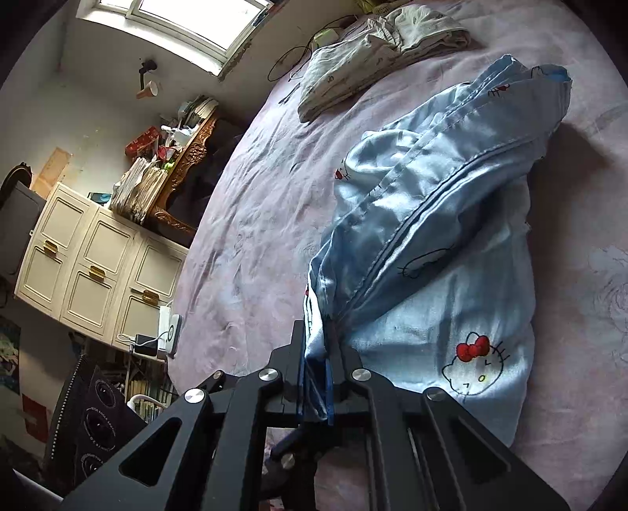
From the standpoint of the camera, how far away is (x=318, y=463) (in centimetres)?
13.5

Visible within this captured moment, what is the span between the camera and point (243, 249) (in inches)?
14.41

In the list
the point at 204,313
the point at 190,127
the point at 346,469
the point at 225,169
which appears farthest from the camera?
the point at 190,127

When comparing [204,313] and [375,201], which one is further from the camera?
[204,313]

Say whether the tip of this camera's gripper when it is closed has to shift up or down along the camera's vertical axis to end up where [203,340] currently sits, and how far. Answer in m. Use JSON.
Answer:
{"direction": "down", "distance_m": 0.085}

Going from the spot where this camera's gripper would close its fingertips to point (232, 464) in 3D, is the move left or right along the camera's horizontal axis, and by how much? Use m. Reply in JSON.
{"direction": "left", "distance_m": 0.020}

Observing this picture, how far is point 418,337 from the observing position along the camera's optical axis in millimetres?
114

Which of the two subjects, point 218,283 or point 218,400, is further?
point 218,283

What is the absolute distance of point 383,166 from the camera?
160 mm

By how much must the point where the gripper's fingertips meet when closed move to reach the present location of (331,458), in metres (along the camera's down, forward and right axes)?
(0.100, 0.002, 0.011)

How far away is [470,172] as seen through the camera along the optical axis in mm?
97

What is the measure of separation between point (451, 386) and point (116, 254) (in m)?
1.370

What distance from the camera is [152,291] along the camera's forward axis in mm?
1045

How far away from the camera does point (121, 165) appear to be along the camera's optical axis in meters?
1.187

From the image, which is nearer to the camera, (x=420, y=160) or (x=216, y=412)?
(x=216, y=412)

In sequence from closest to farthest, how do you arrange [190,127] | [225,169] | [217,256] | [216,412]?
[216,412] < [217,256] < [225,169] < [190,127]

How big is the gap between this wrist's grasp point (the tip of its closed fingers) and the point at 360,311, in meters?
0.028

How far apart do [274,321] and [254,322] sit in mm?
37

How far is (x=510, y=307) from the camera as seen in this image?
0.086 meters

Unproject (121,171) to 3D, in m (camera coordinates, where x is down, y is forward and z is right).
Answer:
(-0.657, 1.190, -1.341)

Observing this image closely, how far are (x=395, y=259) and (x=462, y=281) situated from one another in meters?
0.038

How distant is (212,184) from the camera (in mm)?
1486

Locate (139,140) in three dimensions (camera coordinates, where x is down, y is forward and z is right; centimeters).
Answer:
(-85.4, 115.3, -118.9)

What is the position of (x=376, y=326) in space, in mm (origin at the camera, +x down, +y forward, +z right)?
(35, 133, 36)

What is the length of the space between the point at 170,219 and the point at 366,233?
3.975 ft

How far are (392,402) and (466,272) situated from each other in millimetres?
81

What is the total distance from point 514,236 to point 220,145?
5.222 feet
